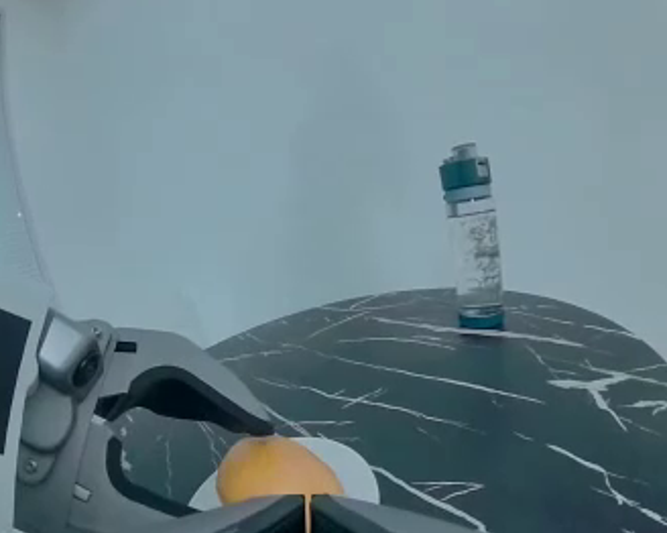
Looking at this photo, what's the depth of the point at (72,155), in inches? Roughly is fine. 40 in
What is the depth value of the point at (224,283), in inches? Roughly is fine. 39 in
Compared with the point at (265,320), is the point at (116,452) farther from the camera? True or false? False
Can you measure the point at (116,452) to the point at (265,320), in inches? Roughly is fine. 35 in
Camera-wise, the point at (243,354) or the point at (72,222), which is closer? The point at (243,354)
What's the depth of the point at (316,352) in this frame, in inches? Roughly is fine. 19 in
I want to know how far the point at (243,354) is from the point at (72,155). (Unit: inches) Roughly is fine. 46 in
